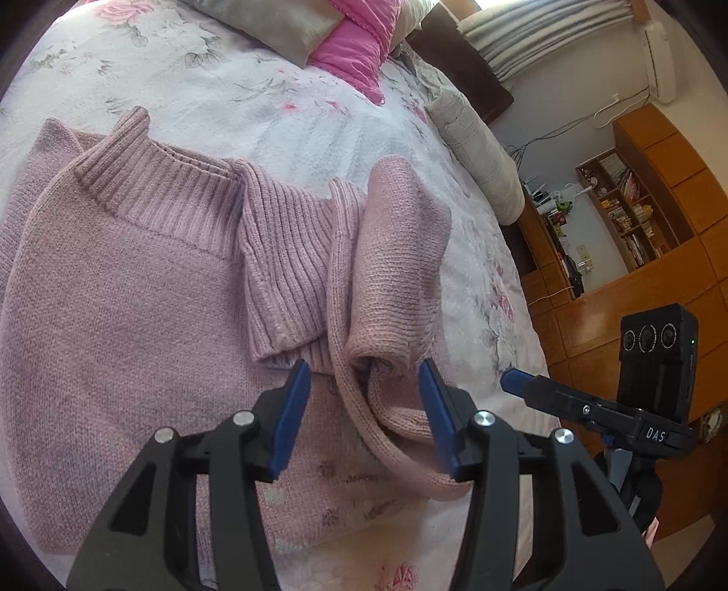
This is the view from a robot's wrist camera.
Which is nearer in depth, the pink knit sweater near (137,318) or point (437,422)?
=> Point (437,422) is nearer.
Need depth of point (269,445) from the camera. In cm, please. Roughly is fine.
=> The camera is 7 centimeters from point (269,445).
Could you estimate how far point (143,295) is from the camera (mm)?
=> Its depth is about 115 millimeters.
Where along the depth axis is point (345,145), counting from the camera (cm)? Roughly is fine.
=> 32 centimeters from the camera.
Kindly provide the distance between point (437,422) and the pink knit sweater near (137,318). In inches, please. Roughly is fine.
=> I get 6 inches.
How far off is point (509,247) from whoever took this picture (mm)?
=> Point (509,247) sits about 2003 millimeters away.
